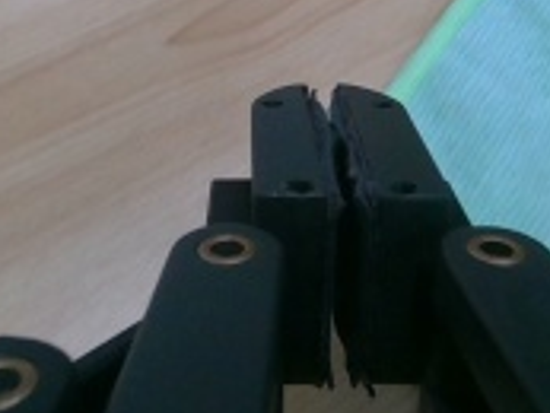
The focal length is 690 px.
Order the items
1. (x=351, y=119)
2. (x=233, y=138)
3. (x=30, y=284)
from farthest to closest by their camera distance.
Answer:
(x=233, y=138)
(x=30, y=284)
(x=351, y=119)

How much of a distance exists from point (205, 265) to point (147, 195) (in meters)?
0.09

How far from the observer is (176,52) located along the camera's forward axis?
0.602ft

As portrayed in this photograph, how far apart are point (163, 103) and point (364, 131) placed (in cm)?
8.5

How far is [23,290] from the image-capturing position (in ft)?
0.49

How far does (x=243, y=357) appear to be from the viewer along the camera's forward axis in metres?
0.06

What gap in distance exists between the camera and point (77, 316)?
150 mm

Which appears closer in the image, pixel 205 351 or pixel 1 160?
pixel 205 351

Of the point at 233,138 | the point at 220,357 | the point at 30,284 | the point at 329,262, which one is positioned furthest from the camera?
the point at 233,138

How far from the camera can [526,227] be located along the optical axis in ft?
0.56

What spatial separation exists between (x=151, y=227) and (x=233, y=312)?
0.312 ft

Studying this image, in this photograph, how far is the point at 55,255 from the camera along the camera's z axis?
0.15m

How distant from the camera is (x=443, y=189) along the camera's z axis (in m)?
0.09

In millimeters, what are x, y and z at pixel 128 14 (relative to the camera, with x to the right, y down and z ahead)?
(-41, -53, 188)

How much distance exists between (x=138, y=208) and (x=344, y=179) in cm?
7.6

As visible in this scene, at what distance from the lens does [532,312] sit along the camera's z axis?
68mm

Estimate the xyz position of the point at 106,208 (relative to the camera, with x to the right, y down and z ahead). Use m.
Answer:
(-0.039, 0.000, 0.162)

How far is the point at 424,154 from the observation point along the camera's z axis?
97mm

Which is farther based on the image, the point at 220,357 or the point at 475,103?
the point at 475,103

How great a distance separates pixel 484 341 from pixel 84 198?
11.6cm

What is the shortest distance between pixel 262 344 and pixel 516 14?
0.17 meters

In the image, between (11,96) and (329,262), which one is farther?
(11,96)

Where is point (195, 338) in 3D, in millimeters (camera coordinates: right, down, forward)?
(-7, 12, 66)
